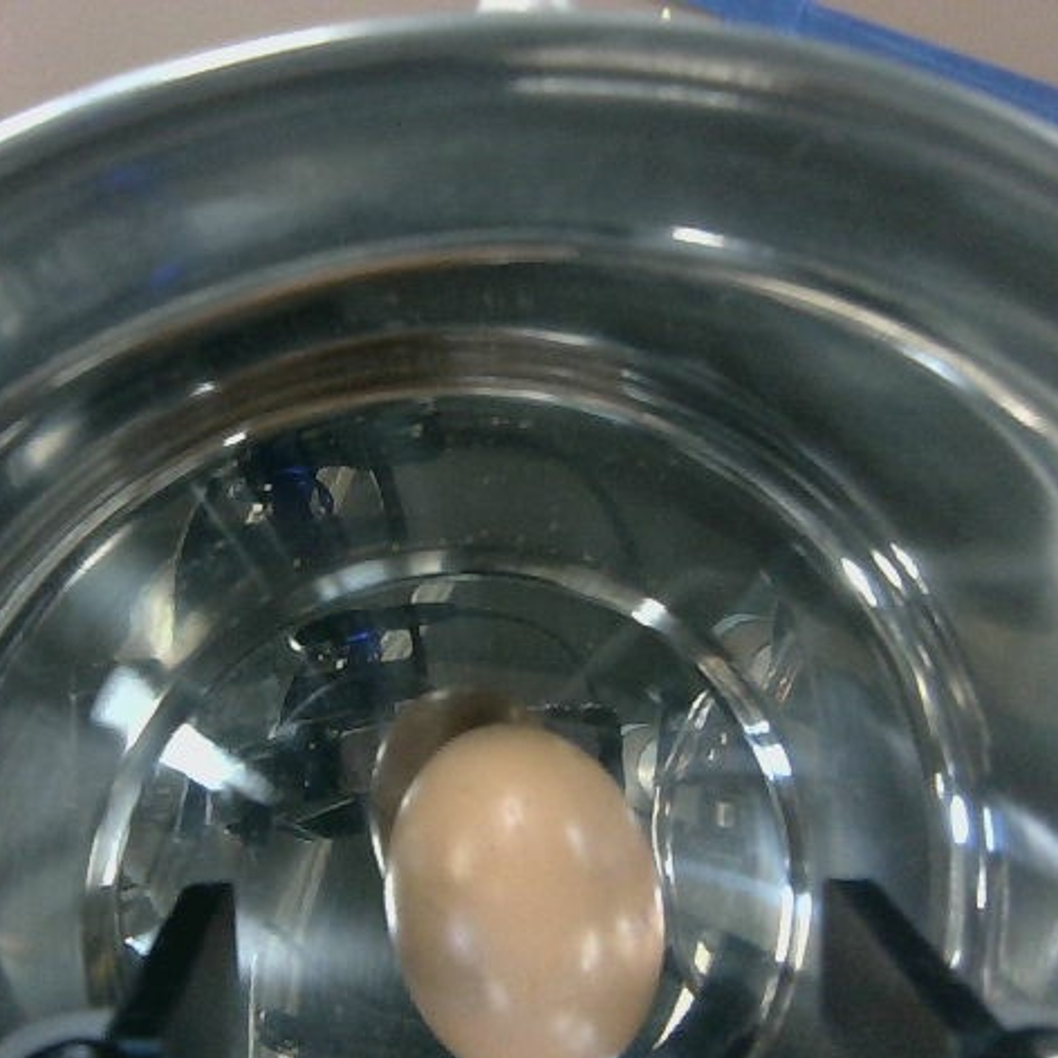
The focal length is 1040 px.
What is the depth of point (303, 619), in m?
0.181
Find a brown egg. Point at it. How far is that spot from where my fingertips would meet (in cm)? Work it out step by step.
Where the fingertips would meet: at (523, 913), depth ≈ 16.0 cm
Brown egg: at (523, 897), depth ≈ 14.8 cm
Forward = object depth − fingertip depth = 14.8 − 16.0 = -1.2 cm
Right of the fingertips ≈ -0.1 cm
Down from the fingertips ≈ -0.7 cm
Total distance = √(forward² + right² + down²) = √((-1.2)² + (-0.1)² + (-0.7)²) = 1.4 cm
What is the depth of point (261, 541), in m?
0.175
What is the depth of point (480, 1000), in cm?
14.8
